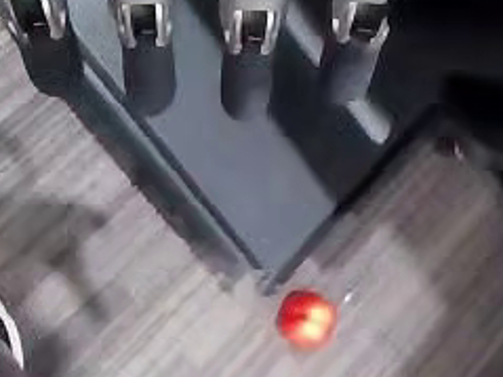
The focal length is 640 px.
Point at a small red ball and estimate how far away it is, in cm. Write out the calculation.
Pixel: (308, 319)
Edges: (276, 320), (337, 320)
Size in the image = 337 - 276 = 61 px
Real size ≈ 6.3 cm
Distance from the camera = focal length * real size / size in the image = 640 * 6.3 / 61 = 66.1 cm
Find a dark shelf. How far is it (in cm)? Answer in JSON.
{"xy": [245, 188], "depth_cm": 51.5}
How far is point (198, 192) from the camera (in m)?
0.498
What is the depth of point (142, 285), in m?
0.628
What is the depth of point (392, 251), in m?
0.761
